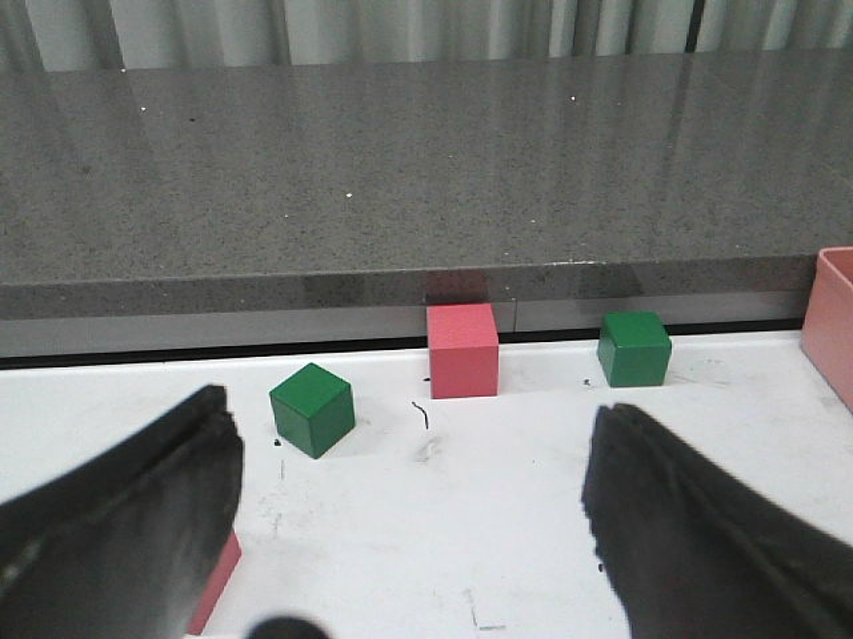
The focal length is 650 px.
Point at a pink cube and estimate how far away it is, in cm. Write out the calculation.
Location: (460, 329)
Edges: (461, 305), (465, 396)
Apparent size = √((465 − 461)² + (396 − 305)²) = 91 px
True size ≈ 8.1 cm
Depth = focal length × true size ÷ apparent size = 650 × 8.1 ÷ 91 = 57.9 cm
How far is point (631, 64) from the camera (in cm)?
106.4
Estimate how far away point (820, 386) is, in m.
0.582
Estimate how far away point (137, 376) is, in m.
0.619
